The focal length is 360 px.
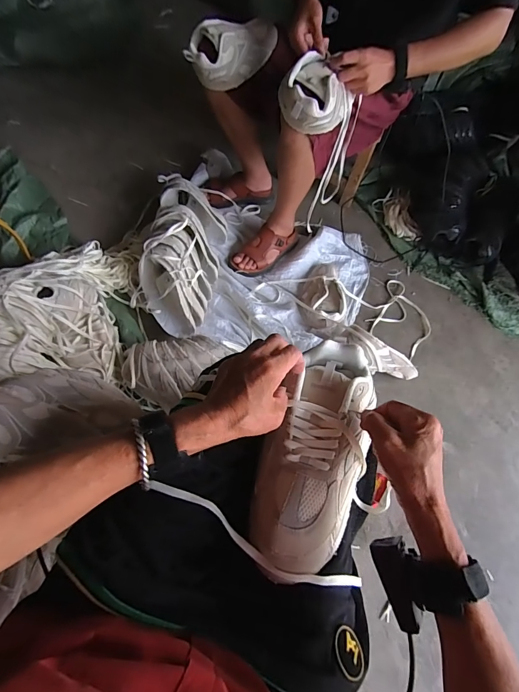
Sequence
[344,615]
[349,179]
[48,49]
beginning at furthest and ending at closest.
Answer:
[48,49] > [349,179] > [344,615]

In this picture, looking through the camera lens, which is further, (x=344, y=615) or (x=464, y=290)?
(x=464, y=290)

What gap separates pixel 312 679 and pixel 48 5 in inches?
90.88

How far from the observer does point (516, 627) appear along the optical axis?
0.863 metres

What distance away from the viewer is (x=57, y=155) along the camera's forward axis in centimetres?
163.9

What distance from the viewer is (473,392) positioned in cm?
115.9

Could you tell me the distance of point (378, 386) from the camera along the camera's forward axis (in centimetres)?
116.4

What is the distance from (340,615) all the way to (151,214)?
135.0 centimetres

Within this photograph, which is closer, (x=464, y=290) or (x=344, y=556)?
(x=344, y=556)

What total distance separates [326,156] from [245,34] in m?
0.355

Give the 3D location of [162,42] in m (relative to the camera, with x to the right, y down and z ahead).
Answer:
(-0.487, -1.516, 1.785)

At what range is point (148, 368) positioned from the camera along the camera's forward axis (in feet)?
2.865

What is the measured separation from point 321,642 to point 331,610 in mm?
30

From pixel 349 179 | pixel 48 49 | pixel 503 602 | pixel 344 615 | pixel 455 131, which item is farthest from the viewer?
pixel 48 49

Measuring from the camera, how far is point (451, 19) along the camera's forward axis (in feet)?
2.894

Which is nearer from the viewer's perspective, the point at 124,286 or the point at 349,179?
the point at 124,286

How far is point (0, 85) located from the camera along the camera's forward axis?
184.5cm

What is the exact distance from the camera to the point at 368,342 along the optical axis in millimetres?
1002

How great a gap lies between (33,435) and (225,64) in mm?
944

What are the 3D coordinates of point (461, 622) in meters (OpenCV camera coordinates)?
(0.159, 0.217, 0.280)

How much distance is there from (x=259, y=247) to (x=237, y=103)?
1.355 ft

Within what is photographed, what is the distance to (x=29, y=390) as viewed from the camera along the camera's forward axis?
1.965 feet

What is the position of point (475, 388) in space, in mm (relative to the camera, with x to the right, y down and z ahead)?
(709, 141, 1171)
